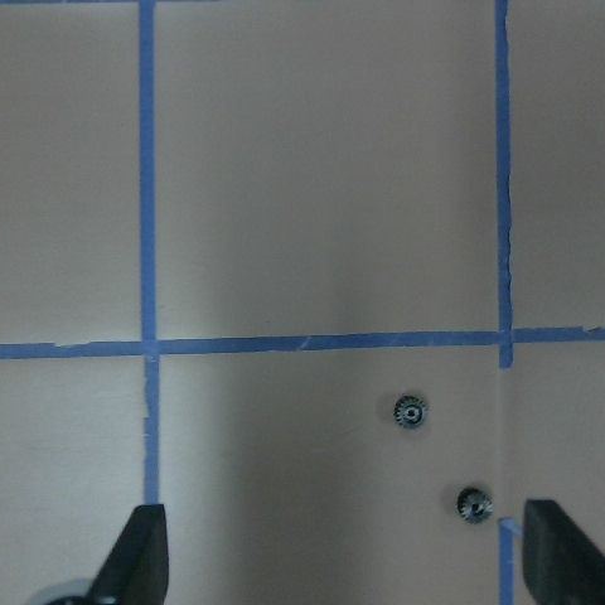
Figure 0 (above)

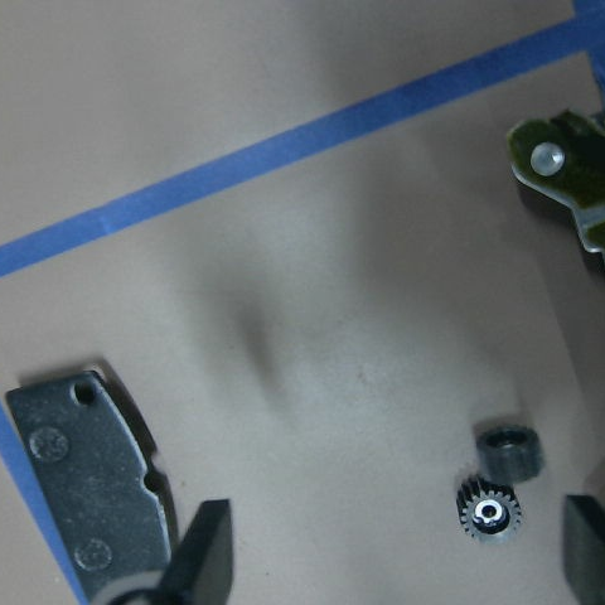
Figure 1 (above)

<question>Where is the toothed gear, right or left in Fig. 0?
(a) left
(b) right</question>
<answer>b</answer>
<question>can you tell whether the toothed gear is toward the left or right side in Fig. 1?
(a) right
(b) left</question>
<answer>a</answer>
